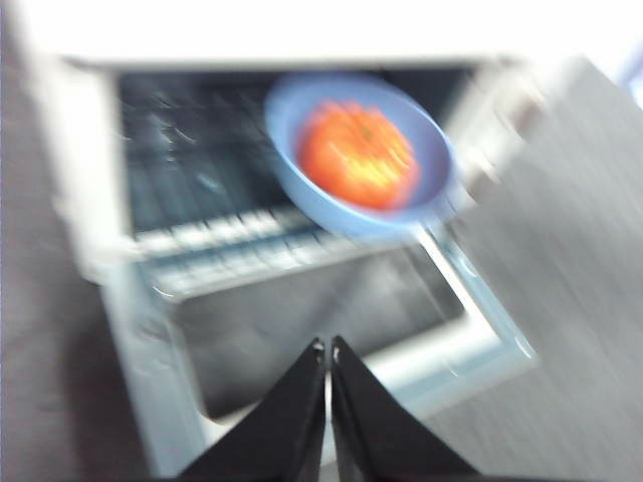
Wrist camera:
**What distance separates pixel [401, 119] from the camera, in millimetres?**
The depth is 376 millimetres.

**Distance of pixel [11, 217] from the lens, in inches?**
Somewhere near 13.7 inches.

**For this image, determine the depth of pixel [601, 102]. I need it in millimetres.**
The depth is 788 millimetres.

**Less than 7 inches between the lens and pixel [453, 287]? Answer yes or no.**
No

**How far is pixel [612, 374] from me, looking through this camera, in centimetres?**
43.8 centimetres, roughly.

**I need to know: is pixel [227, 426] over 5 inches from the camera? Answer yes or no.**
Yes

